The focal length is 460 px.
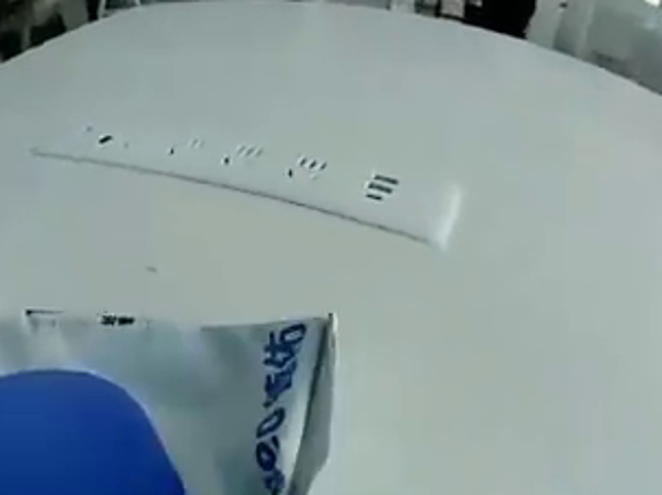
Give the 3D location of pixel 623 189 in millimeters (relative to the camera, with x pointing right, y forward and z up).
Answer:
(229, 313, 59)

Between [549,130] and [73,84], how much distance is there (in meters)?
0.49

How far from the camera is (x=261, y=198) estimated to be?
0.26m

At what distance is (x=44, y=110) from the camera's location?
398 millimetres

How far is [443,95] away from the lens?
40.7 centimetres

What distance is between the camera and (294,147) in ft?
1.00

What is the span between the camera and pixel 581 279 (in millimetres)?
223

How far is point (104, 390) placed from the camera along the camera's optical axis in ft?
0.47

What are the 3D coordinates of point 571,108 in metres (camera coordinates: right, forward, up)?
(0.259, 0.441, 0.162)

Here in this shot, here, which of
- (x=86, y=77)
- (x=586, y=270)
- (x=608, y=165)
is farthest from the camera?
(x=86, y=77)

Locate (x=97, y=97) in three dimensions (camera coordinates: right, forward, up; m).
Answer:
(-0.219, 0.405, 0.161)

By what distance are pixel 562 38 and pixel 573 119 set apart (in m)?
0.40

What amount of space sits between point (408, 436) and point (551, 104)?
0.42 metres

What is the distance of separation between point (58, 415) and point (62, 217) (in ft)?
0.50

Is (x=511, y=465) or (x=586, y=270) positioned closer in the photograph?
(x=511, y=465)

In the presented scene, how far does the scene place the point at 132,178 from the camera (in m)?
0.28

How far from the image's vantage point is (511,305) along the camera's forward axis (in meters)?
0.20

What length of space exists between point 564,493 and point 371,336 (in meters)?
0.10

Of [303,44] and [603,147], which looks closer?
[603,147]

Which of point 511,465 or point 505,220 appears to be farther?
point 505,220

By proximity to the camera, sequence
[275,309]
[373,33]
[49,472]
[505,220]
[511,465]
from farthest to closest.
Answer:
[373,33] → [505,220] → [275,309] → [511,465] → [49,472]

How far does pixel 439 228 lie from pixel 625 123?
378 millimetres

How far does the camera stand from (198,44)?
1.762 ft
